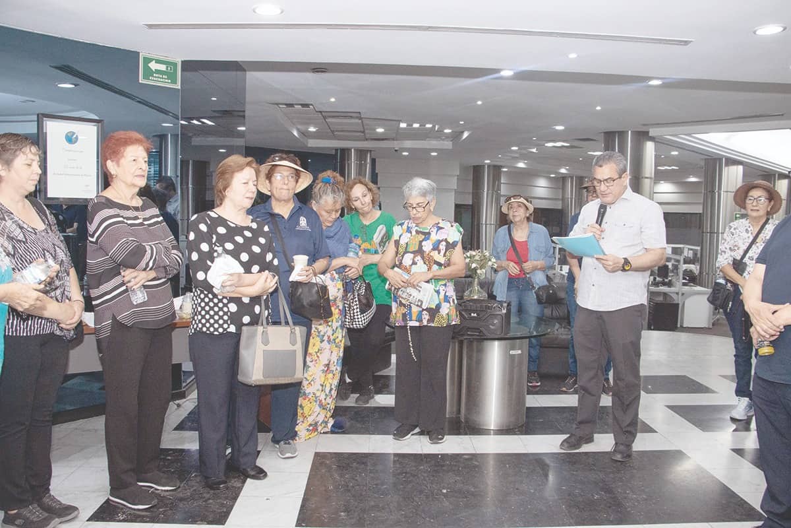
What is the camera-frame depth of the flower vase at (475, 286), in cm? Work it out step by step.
Edges: (463, 295), (487, 295)
Actual size across the line of sight ≈ 18.5 cm
Apparent size = 487 − 463 = 24 px
Focal length ≈ 620 px
Distance = focal length × actual size / apparent size = 620 × 18.5 / 24 = 477.9 cm
